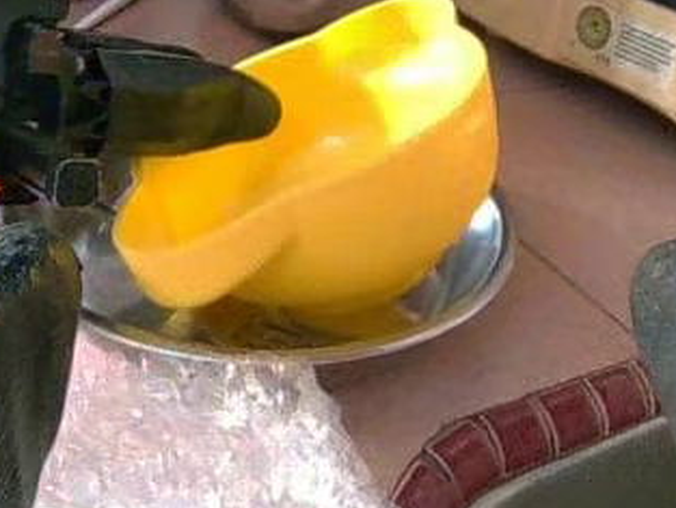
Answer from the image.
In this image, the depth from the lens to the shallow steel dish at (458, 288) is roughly 0.257 m.
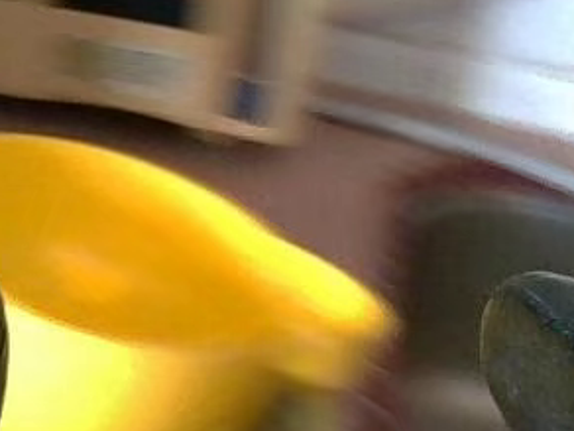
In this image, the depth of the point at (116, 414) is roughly 0.160 m.
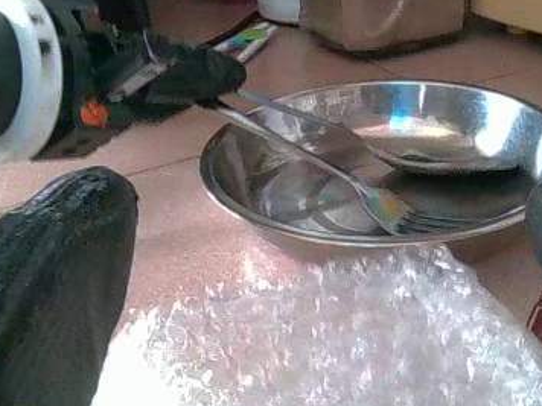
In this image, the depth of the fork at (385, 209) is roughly 0.268 m.
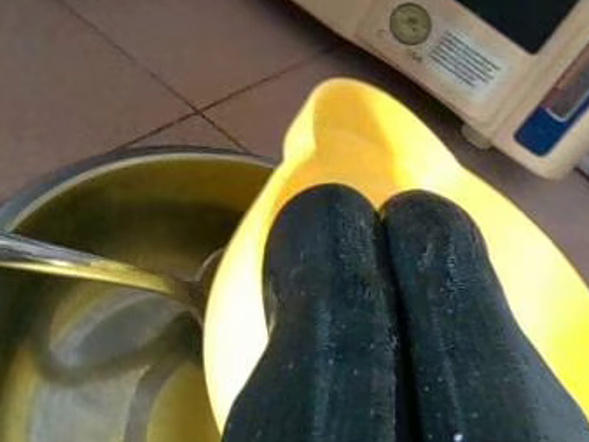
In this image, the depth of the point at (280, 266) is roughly 0.085 m.
